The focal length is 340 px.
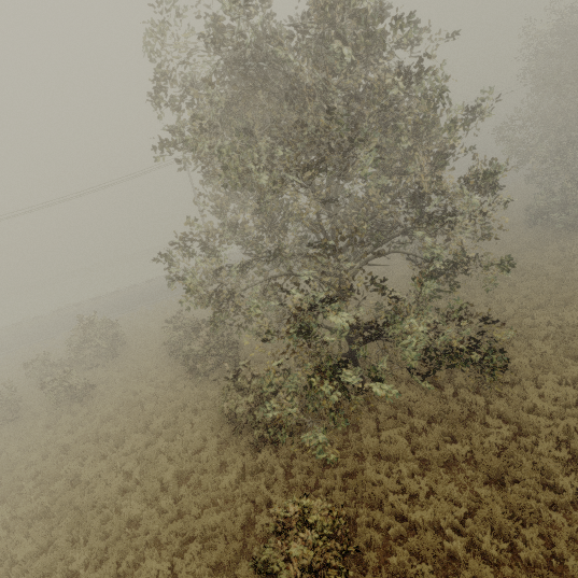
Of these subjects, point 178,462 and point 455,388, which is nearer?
point 178,462

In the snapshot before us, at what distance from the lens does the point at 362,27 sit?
22.0ft

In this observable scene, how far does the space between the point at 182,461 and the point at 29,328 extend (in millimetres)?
31629

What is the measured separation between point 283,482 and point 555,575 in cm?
675

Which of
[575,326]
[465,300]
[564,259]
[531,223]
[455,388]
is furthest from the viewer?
[531,223]

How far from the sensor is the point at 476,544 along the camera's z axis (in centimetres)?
872

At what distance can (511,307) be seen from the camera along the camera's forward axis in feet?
56.1

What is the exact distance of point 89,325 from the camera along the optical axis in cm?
2178

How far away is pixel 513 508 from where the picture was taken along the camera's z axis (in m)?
8.99

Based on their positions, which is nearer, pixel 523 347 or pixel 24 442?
pixel 523 347

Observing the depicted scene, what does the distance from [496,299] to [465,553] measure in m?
13.3

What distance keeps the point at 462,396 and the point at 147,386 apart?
1493cm

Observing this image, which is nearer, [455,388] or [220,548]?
[220,548]

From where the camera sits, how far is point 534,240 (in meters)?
25.3

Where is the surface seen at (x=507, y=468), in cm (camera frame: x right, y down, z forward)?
(584, 478, 982)

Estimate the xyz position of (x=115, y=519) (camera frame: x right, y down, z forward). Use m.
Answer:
(-5.41, 7.09, 10.96)

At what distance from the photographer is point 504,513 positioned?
8642mm

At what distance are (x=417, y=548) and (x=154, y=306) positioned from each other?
27.6m

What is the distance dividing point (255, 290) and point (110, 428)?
10.0 meters

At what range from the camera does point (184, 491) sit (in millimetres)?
11712

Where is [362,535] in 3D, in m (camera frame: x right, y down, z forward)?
(1.82, 6.19, 9.22)

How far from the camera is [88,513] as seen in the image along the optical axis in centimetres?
1134

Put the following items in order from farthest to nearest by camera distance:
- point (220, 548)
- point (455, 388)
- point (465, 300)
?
point (465, 300) > point (455, 388) > point (220, 548)
